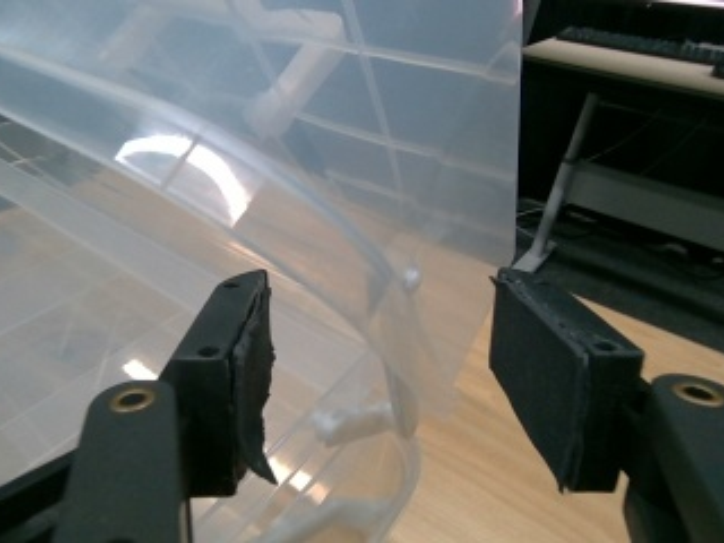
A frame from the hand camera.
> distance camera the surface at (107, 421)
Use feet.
0.2ft
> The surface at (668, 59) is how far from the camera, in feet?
4.0ft
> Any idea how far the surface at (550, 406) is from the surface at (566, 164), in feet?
5.5ft
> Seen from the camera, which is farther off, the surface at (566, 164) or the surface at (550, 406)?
the surface at (566, 164)
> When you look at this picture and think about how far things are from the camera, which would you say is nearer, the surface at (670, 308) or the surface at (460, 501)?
the surface at (460, 501)
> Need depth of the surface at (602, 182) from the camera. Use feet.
5.3ft
